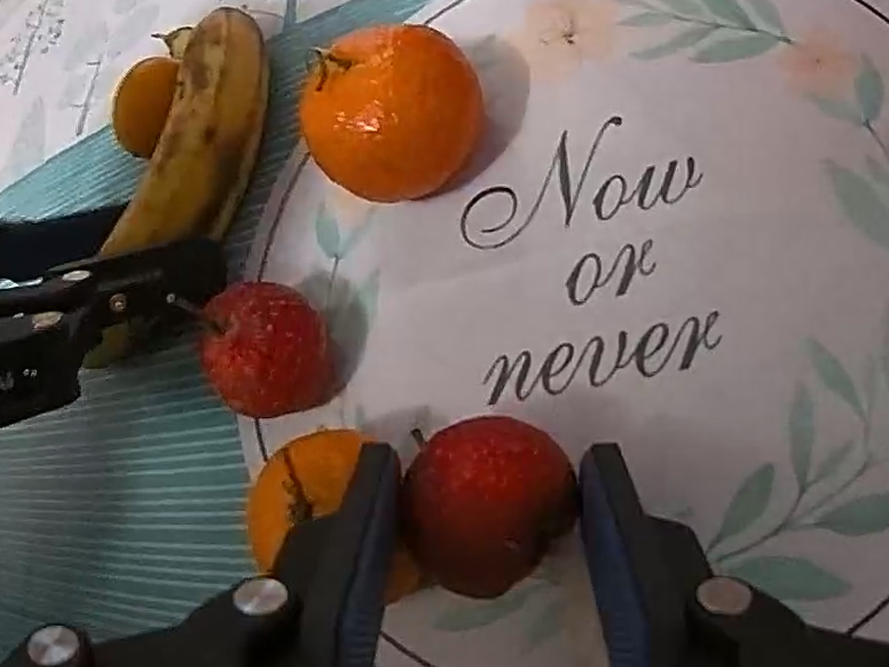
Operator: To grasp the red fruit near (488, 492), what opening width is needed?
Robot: 3.3 centimetres
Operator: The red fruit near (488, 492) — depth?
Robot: 11.5 centimetres
